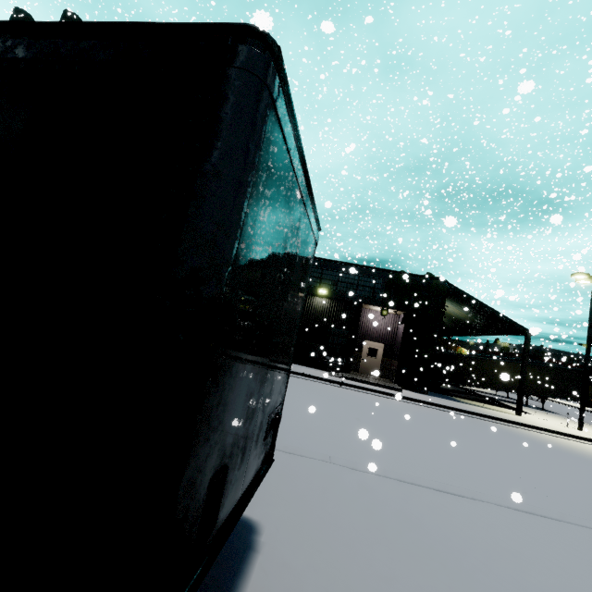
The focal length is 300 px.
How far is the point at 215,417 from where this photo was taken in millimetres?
1570

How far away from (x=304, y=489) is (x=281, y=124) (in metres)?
4.92

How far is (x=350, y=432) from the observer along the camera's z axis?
349 inches

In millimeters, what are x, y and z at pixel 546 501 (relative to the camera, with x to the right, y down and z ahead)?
(5762, 4740, 6816)

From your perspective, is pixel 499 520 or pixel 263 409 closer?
pixel 263 409

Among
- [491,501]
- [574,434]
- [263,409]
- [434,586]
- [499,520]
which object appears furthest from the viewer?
[574,434]

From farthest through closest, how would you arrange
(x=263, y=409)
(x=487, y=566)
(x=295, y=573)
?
(x=487, y=566)
(x=295, y=573)
(x=263, y=409)

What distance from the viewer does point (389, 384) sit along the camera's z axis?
19.2 m

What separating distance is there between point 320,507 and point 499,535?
283cm

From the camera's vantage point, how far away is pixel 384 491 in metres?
5.08

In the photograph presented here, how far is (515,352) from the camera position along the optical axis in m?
78.6

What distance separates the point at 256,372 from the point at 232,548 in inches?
92.1

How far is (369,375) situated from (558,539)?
17.8 m

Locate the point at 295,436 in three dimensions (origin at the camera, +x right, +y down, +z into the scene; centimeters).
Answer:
(-1, 359, 759)

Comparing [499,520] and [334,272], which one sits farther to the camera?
[334,272]

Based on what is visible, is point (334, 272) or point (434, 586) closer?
point (434, 586)

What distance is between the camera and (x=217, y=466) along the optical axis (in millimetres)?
1737

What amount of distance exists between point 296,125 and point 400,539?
4.88 meters

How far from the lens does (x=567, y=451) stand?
12.6 m

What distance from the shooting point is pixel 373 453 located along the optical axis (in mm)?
7535

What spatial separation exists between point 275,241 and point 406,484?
5710 mm

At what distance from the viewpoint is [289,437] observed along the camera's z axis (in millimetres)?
7359

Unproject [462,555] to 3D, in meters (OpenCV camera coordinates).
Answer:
(2.15, 3.34, 3.81)
